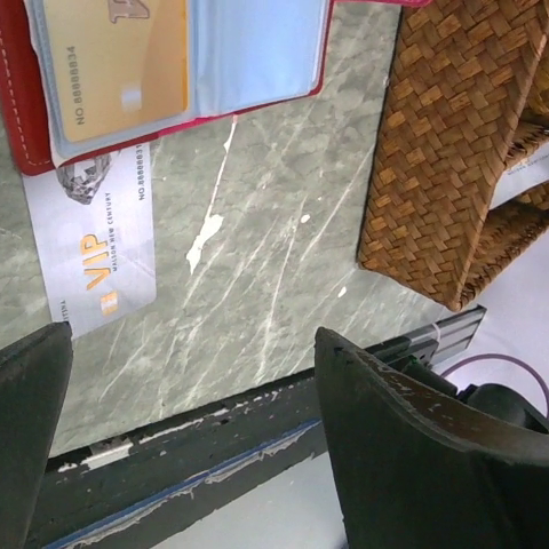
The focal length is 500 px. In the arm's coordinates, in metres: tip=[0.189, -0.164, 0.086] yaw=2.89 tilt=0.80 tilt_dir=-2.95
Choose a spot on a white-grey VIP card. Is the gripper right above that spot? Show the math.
White-grey VIP card: at (89, 199)
Spot straight below the gripper: (63, 241)
Offset right in the picture ≈ 0.014 m
Offset up in the picture ≈ 0.015 m
Picture right, in the arm's axes = (cos(yaw), sin(yaw)) = (cos(2.89), sin(2.89)) = (-0.969, 0.249)
Picture up, in the arm's axes = (-sin(yaw), cos(yaw)) = (-0.249, -0.969)
Move = offset right × picture right + offset up × picture up = 0.014 × (-0.969, 0.249) + 0.015 × (-0.249, -0.969) = (-0.017, -0.011) m
Target = tip + move = (0.189, -0.164) + (-0.017, -0.011) = (0.172, -0.175) m
Length of the move = √((-0.017)² + (-0.011)²) = 0.02025 m
Lined up (within 0.02 m)? 0.02025 ≥ 0.02, so no
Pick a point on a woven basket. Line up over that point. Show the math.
Woven basket: at (510, 68)
Spot straight below the gripper: (63, 241)
Offset right in the picture ≈ 0.210 m
Offset up in the picture ≈ 0.053 m
Picture right, in the arm's axes = (cos(yaw), sin(yaw)) = (cos(2.89), sin(2.89)) = (-0.969, 0.249)
Picture up, in the arm's axes = (-sin(yaw), cos(yaw)) = (-0.249, -0.969)
Move = offset right × picture right + offset up × picture up = 0.210 × (-0.969, 0.249) + 0.053 × (-0.249, -0.969) = (-0.217, 0.001) m
Target = tip + move = (0.189, -0.164) + (-0.217, 0.001) = (-0.028, -0.163) m
Length of the move = √((-0.217)² + 0.001²) = 0.217 m
Lined up already (within 0.02 m)? 0.217 ≥ 0.02, so no
